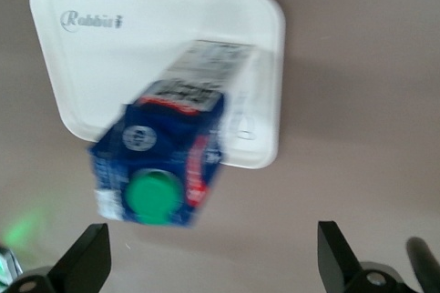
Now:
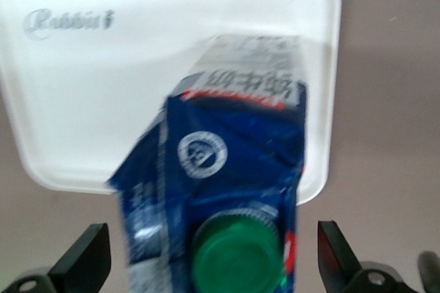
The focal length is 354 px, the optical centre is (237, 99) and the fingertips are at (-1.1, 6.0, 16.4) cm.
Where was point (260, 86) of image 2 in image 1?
[191, 96]
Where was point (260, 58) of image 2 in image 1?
[211, 67]
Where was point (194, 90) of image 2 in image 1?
[146, 98]
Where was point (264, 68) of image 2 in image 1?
[209, 77]
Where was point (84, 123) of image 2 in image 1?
[102, 94]
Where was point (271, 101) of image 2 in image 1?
[186, 109]
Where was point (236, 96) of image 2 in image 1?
[169, 104]
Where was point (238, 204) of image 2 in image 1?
[153, 166]
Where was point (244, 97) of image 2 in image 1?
[173, 105]
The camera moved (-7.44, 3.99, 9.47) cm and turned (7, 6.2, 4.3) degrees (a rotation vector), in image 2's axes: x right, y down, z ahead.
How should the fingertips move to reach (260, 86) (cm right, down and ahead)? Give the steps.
Match in image 1: (191, 96)
Lens distortion: small
Corrected for the turn = (191, 96) rotated by (-7, -6.2, -4.3) degrees = (152, 145)
Parallax in x = 152 - 260 = -108 px
Pixels from centre = 152 - 237 = -85 px
Depth = (focal length × move right - pixels from centre × move ahead) / parallax = (354 × (-7.44) - (-85) × 9.47) / (-108) = (-2633.76 - (-804.95)) / (-108) = -1828.81 / (-108) = 16.9 cm
Right of the camera = (x - centre x) × depth / focal length = (260 - 237) × 16.9 / 354 = 1.1 cm
Down from the camera = (y - centre y) × depth / focal length = (86 - 99) × 16.9 / 354 = -0.6 cm
Offset = (right, down, depth) - fingertips = (1.1, -0.6, 16.9) - (-1.1, 6.0, 16.4) = (2.2, -6.6, 0.5) cm
Is that point where the fingertips would close? no
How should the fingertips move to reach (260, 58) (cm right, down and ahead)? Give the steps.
Match in image 1: (211, 67)
Lens distortion: small
Corrected for the turn = (211, 67) rotated by (-7, -6.2, -4.3) degrees = (171, 114)
Parallax in x = 171 - 260 = -89 px
Pixels from centre = 171 - 237 = -66 px
Depth = (focal length × move right - pixels from centre × move ahead) / parallax = (354 × (-7.44) - (-66) × 9.47) / (-89) = (-2633.76 - (-625.02)) / (-89) = -2008.74 / (-89) = 22.6 cm
Right of the camera = (x - centre x) × depth / focal length = (260 - 237) × 22.6 / 354 = 1.5 cm
Down from the camera = (y - centre y) × depth / focal length = (58 - 99) × 22.6 / 354 = -2.6 cm
Offset = (right, down, depth) - fingertips = (1.5, -2.6, 22.6) - (-1.1, 6.0, 16.4) = (2.6, -8.6, 6.2) cm
Is that point where the fingertips would close? no
